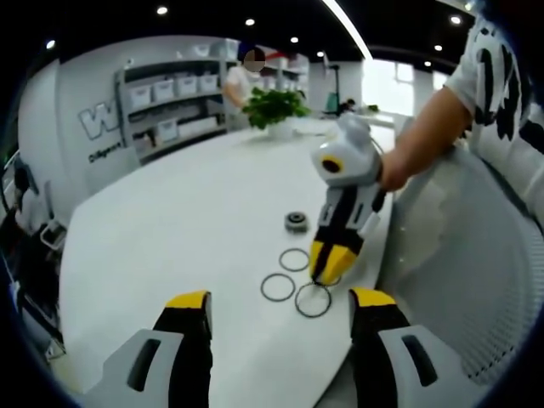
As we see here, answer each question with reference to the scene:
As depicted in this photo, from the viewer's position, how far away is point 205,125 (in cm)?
239.7

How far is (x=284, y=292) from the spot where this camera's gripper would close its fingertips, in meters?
0.108

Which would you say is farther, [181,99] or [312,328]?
[181,99]

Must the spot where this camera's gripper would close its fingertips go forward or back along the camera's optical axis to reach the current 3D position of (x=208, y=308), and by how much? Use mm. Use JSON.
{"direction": "back", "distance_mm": 30}

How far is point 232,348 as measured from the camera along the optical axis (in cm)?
14.9

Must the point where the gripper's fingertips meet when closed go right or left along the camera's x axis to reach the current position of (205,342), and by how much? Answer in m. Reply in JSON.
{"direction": "left", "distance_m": 0.039}

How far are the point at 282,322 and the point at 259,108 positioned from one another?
3.008 feet

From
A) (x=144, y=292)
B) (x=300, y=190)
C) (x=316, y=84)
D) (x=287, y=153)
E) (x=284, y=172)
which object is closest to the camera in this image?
(x=144, y=292)

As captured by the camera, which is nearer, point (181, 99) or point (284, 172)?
point (284, 172)

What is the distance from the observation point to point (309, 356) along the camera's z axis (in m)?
0.139

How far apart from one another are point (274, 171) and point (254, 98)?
576mm

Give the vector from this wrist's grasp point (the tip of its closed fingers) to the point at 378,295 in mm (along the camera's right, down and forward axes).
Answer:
(58, -6, -27)

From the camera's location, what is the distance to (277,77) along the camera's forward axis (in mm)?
2962

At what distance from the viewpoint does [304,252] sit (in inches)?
10.58

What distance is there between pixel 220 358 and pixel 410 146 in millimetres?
360

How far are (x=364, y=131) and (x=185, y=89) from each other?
2431mm

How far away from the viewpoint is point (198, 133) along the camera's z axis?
7.382 ft

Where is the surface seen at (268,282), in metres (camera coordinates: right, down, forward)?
(-0.013, 0.098, 0.226)

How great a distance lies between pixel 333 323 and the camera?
0.170 metres

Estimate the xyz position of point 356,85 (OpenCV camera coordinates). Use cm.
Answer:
(202.2, -316.2, 352.8)

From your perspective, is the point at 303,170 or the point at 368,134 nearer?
the point at 368,134

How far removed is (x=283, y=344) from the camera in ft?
0.505

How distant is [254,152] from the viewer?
2.465 ft

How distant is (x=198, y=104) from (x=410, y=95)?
4.776m

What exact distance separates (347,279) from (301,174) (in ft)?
1.150

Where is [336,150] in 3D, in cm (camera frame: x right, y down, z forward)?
(6.6, -6.6, 18.9)

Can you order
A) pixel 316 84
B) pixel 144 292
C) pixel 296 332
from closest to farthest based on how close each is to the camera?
pixel 296 332
pixel 144 292
pixel 316 84
